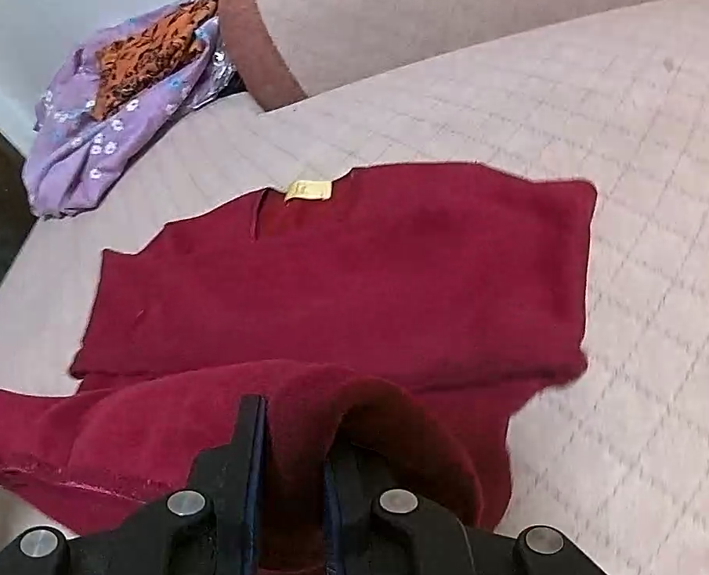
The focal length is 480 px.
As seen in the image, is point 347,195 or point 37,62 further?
point 37,62

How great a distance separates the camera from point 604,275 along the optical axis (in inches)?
10.10

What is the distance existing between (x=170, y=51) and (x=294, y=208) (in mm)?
432

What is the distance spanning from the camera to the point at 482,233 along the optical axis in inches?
11.50

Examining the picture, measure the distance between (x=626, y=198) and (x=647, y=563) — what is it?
8.68 inches

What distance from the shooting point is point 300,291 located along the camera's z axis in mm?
337

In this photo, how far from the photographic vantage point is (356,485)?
0.270ft

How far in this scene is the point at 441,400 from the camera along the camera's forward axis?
0.780 feet

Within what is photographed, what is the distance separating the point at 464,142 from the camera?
38.4cm

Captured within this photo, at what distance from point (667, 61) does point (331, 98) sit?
39.0cm

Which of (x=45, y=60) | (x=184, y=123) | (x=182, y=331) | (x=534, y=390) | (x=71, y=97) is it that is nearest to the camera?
(x=534, y=390)

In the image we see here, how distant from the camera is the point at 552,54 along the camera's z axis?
16.37 inches

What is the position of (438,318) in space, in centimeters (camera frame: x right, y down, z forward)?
(4.7, 1.7, 26.9)

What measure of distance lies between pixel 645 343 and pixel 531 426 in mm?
76

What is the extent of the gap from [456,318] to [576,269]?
7.2 cm

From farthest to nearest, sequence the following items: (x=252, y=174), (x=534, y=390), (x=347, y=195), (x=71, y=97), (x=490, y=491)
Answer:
(x=71, y=97) → (x=252, y=174) → (x=347, y=195) → (x=534, y=390) → (x=490, y=491)

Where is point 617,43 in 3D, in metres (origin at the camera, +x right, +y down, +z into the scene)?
(0.271, -0.236, 0.384)

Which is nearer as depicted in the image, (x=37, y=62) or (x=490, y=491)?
(x=490, y=491)

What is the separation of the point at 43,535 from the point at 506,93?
1.479 ft

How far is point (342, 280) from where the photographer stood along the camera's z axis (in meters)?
0.33

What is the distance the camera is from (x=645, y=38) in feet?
1.21

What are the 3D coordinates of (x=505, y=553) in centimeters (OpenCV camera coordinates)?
(2.7, 4.4, 7.0)
